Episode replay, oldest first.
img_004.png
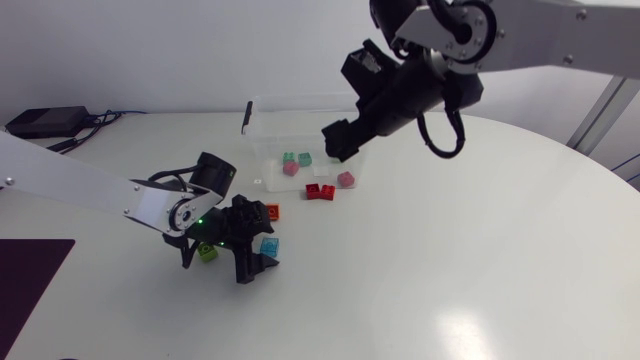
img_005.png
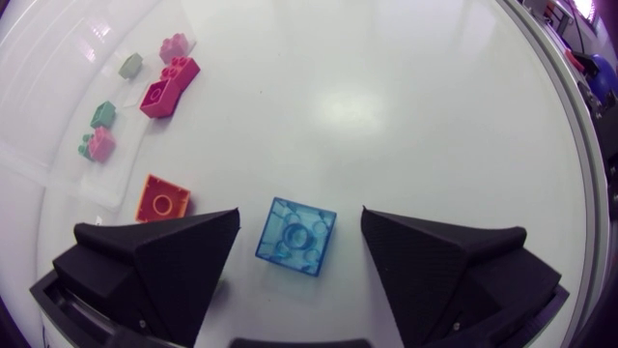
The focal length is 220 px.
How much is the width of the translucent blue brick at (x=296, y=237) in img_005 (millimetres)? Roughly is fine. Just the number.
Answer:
31
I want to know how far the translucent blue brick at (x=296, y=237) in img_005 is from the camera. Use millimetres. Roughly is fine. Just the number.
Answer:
98
